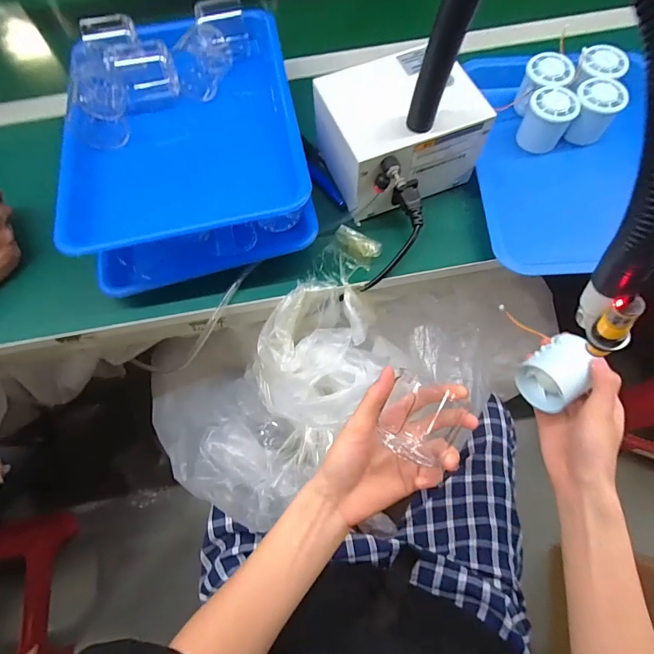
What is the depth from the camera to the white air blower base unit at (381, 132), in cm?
47.7
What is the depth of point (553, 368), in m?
0.359
